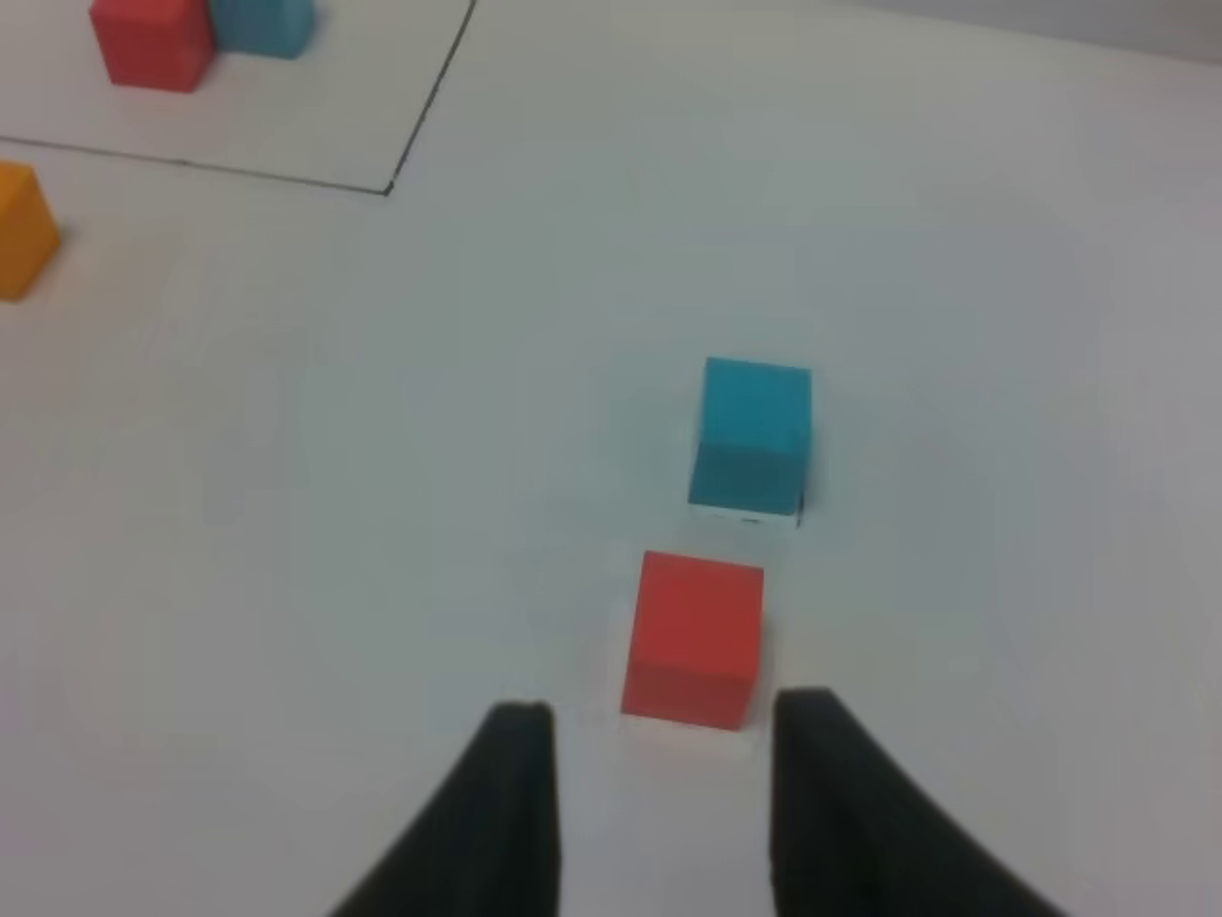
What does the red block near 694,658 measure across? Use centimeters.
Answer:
3.8
